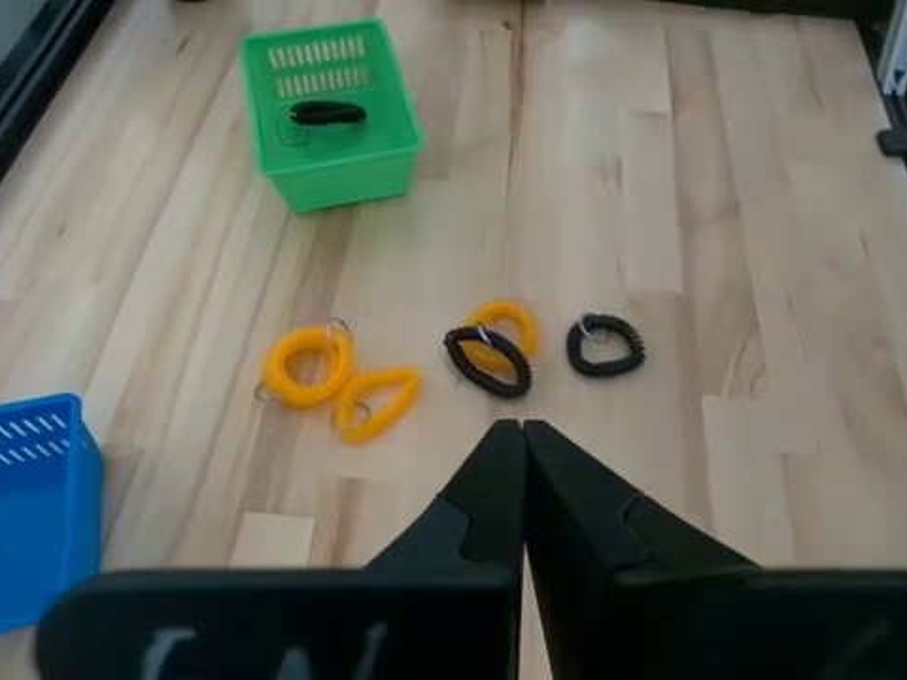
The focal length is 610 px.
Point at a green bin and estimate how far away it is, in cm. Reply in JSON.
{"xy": [335, 163], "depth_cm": 41.8}
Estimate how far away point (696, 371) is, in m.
0.41
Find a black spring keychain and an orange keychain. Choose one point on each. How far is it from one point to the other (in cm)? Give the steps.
Black spring keychain: pixel (596, 322), depth ≈ 41.9 cm
Orange keychain: pixel (401, 376), depth ≈ 39.2 cm
Gap in the image plane ≈ 13.5 cm
Depth gap = 41.9 − 39.2 = 2.7 cm
Total distance = √(gap in the image plane² + depth gap²) = √(13.5² + 2.7²) = 13.8 cm
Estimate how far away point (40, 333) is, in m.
0.41
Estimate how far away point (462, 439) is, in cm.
38.1
